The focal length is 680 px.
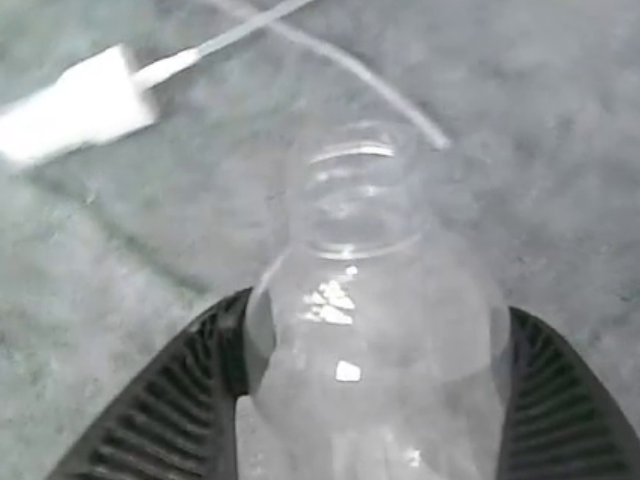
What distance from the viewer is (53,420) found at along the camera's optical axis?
0.215 meters

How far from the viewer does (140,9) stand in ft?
0.701

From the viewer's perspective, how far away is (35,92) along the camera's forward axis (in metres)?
0.214

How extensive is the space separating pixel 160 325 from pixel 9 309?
0.145 ft

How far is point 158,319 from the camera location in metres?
0.214

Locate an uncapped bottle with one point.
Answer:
(368, 270)

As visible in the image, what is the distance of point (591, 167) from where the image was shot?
0.705 feet

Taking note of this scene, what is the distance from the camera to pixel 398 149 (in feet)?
0.703

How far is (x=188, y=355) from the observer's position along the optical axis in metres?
0.115

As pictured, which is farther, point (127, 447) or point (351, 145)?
point (351, 145)

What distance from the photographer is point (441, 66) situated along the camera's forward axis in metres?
0.214

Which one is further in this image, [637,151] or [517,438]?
[637,151]

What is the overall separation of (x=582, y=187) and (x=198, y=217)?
0.406ft

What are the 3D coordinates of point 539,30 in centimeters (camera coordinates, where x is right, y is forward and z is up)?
(7.2, 21.3, 6.8)

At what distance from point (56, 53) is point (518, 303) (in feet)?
0.539

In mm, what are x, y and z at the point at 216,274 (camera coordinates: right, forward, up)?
(-32, 215, -11)

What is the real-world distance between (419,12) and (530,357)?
13.7 cm
